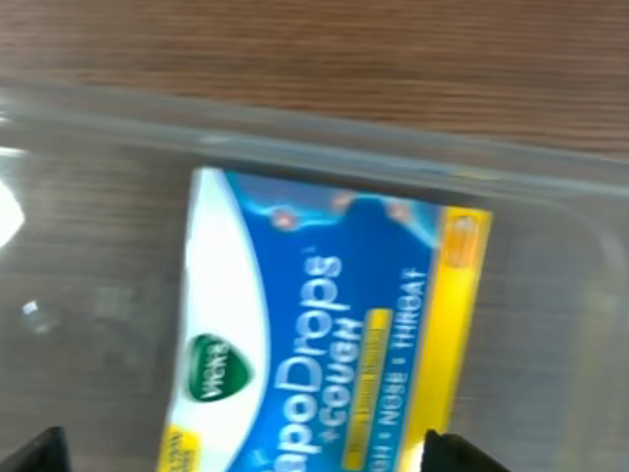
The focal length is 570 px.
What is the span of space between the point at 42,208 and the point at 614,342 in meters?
0.195

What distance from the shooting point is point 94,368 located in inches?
7.38

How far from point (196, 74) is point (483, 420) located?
0.150m

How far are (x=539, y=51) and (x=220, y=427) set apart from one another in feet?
0.493

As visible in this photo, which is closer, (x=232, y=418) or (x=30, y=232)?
(x=232, y=418)

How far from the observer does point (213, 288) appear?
0.488 ft

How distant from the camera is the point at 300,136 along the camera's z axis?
0.605ft

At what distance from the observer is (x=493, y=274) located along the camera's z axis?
0.627 feet

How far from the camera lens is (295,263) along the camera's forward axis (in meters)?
0.151

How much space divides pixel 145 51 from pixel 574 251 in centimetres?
15.4

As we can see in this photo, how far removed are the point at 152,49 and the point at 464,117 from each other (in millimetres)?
103

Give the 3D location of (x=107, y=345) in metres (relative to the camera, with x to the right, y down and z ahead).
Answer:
(-0.071, 0.038, 0.187)

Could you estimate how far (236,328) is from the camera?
0.150 m

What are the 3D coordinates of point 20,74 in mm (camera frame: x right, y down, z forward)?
(-97, -54, 178)

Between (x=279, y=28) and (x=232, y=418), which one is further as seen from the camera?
(x=279, y=28)

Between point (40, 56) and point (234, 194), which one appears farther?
point (40, 56)

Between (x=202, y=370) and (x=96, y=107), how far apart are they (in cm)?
9.4

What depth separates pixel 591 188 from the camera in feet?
0.624

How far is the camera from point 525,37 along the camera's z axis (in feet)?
0.607

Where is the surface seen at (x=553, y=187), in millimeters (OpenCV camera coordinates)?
(76, -16, 190)

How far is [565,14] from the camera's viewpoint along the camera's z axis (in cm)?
18.5
